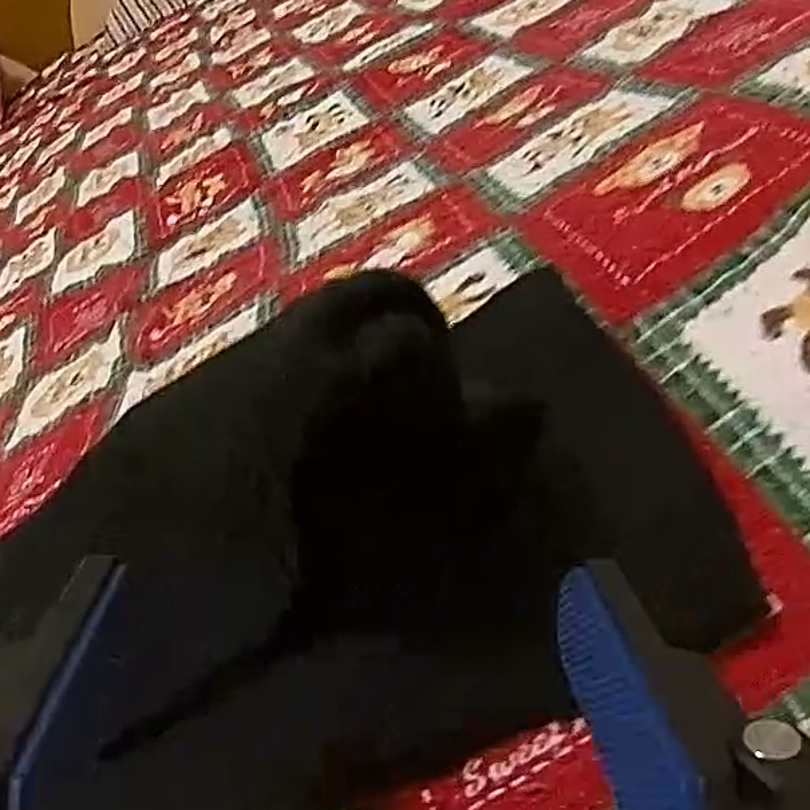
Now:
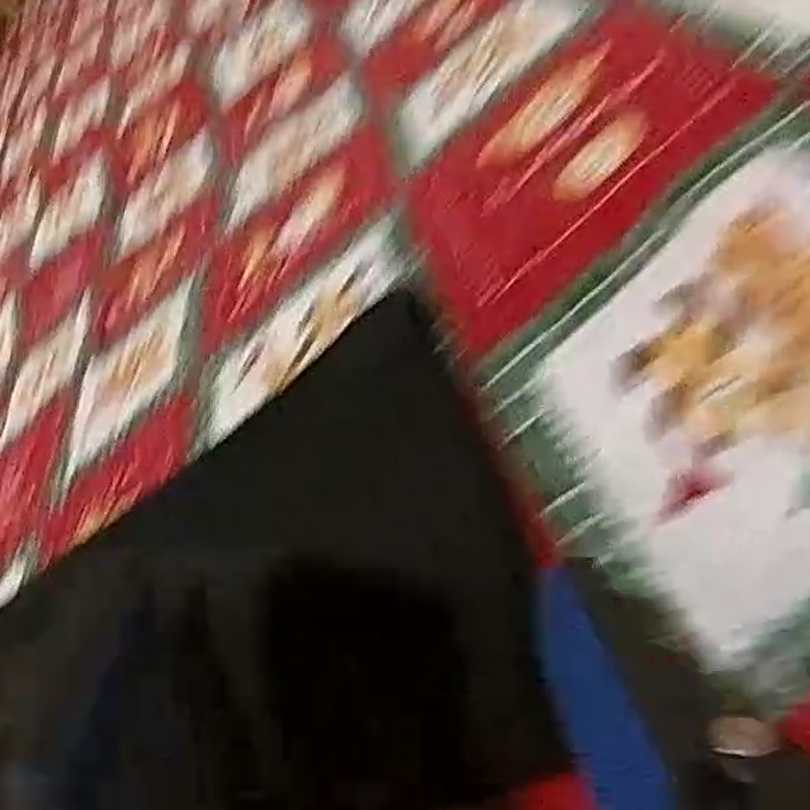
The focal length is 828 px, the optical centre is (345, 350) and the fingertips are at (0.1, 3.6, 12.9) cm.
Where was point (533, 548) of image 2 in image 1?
[704, 457]
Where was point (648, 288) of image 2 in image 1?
[777, 270]
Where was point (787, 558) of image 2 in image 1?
out of view
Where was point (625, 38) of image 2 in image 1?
[722, 113]
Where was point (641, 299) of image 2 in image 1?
[773, 277]
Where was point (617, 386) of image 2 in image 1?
[764, 335]
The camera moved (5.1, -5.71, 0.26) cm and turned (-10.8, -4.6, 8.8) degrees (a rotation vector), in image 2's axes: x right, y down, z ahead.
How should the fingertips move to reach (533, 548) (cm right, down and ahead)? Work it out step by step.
Match in image 1: (704, 457)
Lens distortion: significant, but it mostly cancels in the depth
Corrected for the turn = (704, 457) rotated by (10.8, 4.6, -8.8) degrees = (786, 238)
Parallax in y = 238 − 548 = -310 px
Pixels from centre = 238 − 350 = -112 px
Depth = (focal length × move down − pixels from centre × move ahead) / parallax = (828 × (-5.71) − (-112) × 0.26) / (-310) = (-4727.88 − (-29.12)) / (-310) = -4698.76 / (-310) = 15.2 cm
Right of the camera ≈ 3.6 cm
Down from the camera ≈ 3.8 cm
From the fingertips = (right, down, depth) − fingertips = (3.6, 3.8, 15.2) − (0.1, 3.6, 12.9) = (3.5, 0.2, 2.3) cm
If I closed now, would that point be between the fingertips? no
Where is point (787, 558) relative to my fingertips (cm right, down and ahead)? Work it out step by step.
Match in image 1: out of view, so can't triangulate
Depth ≈ 11.7 cm
Right of the camera ≈ 7.2 cm
Down from the camera ≈ 3.4 cm
From the fingertips = (right, down, depth) − fingertips = (7.2, 3.4, 11.7) − (0.1, 3.6, 12.9) = (7.1, -0.2, -1.2) cm
If I closed now, would that point be between the fingertips? no
